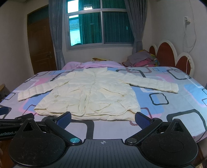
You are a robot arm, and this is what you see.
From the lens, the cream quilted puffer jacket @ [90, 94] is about 0.49 m away.
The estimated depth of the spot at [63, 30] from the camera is 1.79 m.
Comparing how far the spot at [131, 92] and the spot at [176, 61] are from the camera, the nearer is the spot at [131, 92].
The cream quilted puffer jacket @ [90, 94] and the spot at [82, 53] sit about 1.87 m from each other.
